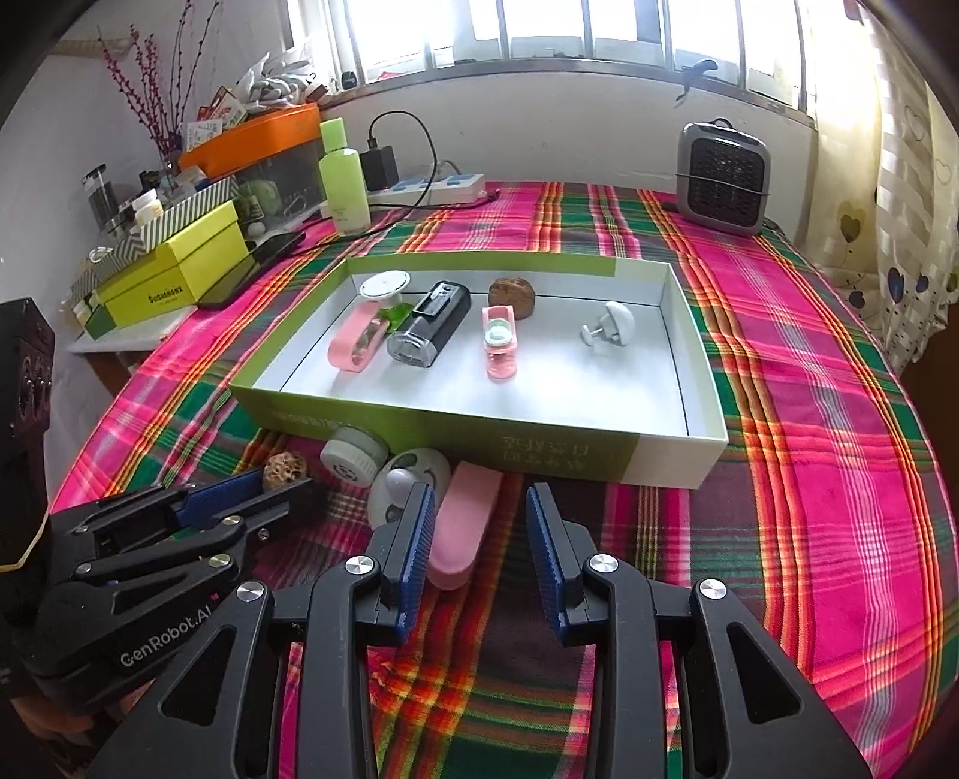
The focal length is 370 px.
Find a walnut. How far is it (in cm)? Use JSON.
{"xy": [514, 293], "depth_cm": 22.1}
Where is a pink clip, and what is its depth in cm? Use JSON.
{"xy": [358, 339], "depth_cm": 20.8}
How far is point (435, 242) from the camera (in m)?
0.349
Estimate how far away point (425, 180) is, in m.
0.469
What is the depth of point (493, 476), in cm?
14.0
